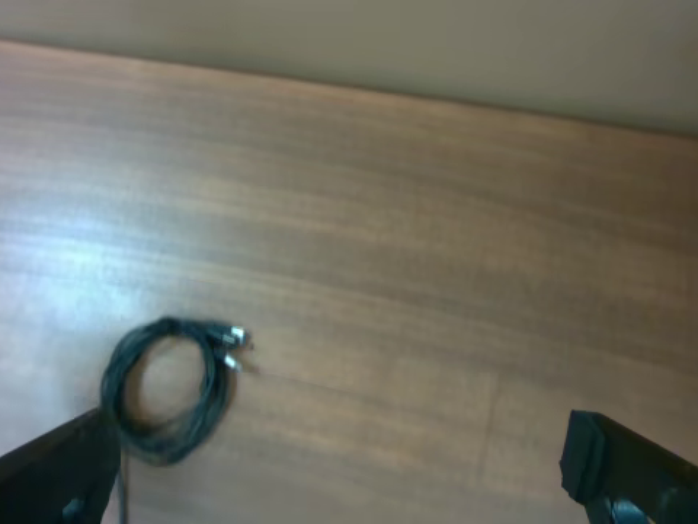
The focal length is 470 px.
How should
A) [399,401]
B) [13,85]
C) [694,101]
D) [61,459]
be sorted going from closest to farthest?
1. [61,459]
2. [399,401]
3. [694,101]
4. [13,85]

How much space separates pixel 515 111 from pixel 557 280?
0.195 m

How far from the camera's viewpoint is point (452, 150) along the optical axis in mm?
512

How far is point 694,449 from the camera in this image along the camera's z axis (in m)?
0.417

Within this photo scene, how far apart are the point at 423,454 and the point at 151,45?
0.537 metres

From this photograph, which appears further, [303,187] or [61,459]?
[303,187]

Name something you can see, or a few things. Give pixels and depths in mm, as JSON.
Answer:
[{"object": "coil", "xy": [215, 401], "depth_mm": 440}]

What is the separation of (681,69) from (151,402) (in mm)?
590

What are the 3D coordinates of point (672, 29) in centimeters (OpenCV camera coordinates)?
(27.9, -20.0, 40.1)

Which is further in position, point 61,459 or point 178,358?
point 178,358

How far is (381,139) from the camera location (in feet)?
1.703

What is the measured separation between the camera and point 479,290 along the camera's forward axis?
0.466 metres

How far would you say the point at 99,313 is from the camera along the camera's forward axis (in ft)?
1.553

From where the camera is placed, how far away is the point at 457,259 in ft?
1.561

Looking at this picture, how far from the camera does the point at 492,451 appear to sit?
1.386 feet

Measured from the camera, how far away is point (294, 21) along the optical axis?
1.560ft

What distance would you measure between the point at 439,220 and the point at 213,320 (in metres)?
0.251

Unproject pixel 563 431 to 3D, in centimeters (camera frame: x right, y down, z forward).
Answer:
(19.4, 15.3, 42.5)
